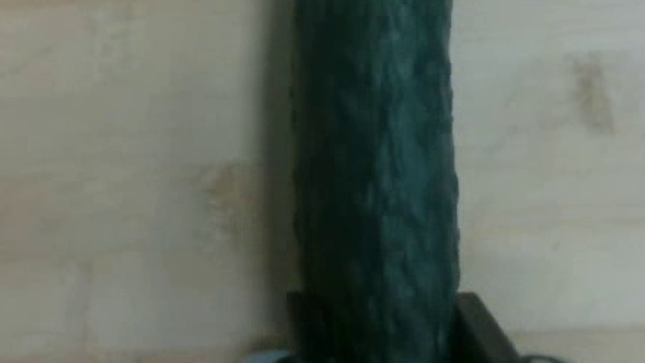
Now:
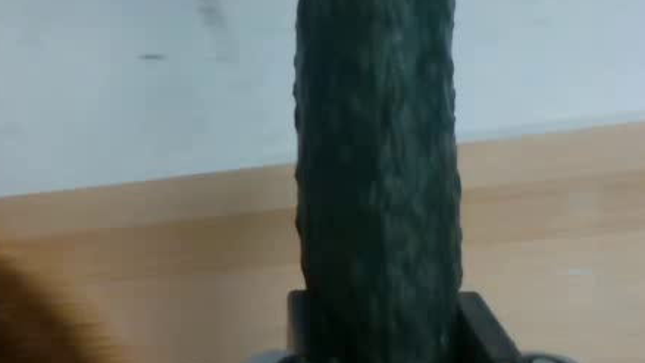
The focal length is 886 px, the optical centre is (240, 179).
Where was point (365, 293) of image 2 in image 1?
moved
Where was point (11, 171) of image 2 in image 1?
out of view
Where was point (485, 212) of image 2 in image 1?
out of view
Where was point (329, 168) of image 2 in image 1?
moved
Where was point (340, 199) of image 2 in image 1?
moved
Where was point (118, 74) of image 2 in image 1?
out of view
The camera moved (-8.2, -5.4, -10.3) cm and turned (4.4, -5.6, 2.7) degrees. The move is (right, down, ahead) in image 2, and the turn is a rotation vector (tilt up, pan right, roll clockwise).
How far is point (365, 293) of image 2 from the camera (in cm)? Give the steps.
Match in image 1: it moved, so can't triangulate
Depth: about 15.0 cm
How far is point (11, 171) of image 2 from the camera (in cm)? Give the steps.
Match in image 1: out of view, so can't triangulate
Depth: about 37.4 cm
